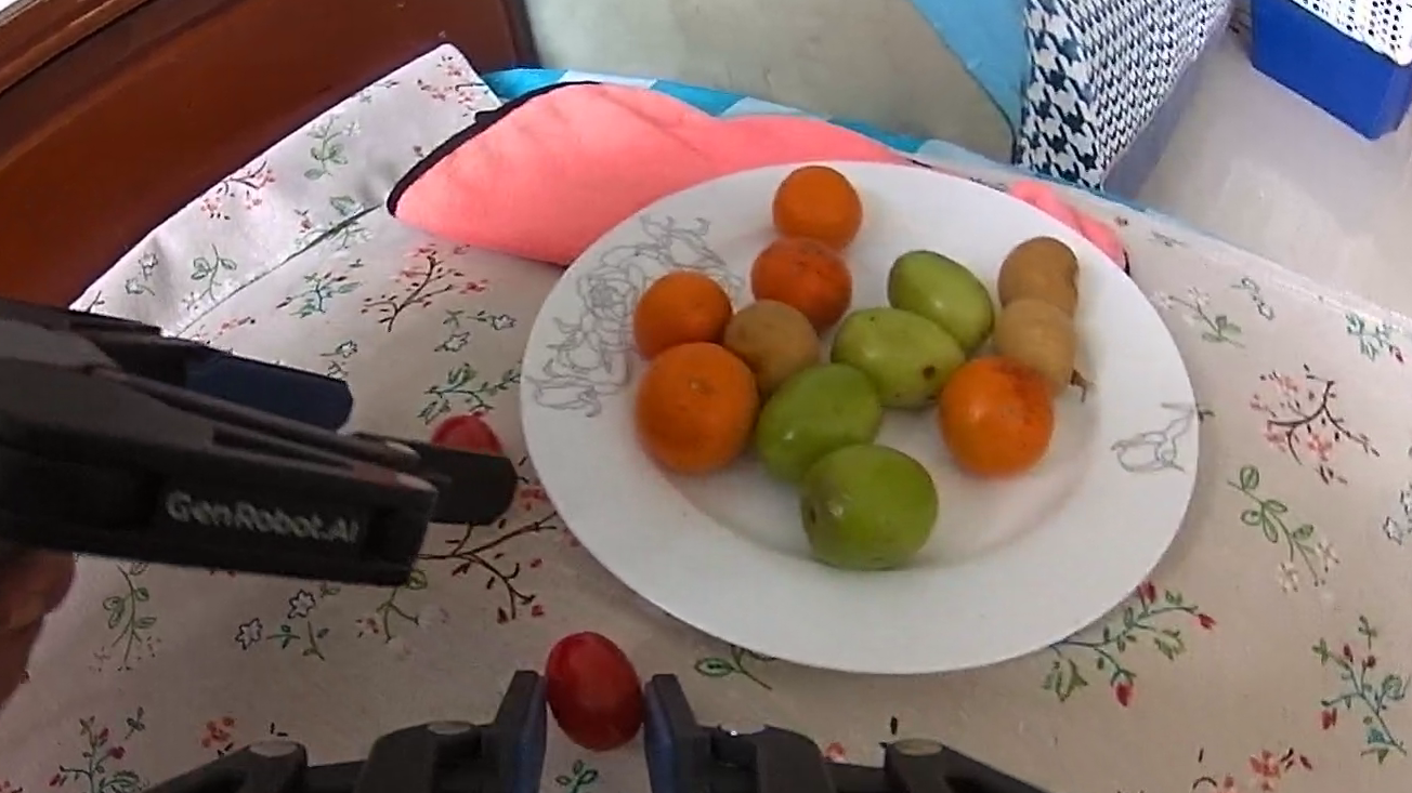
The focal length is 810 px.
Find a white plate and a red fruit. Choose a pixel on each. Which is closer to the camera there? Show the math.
White plate: pixel (1024, 558), depth ≈ 17.9 cm
Red fruit: pixel (591, 681), depth ≈ 13.5 cm
Depths: 13.5 < 17.9
Answer: red fruit
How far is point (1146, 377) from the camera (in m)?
0.199
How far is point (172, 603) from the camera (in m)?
0.237
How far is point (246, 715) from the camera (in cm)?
20.5
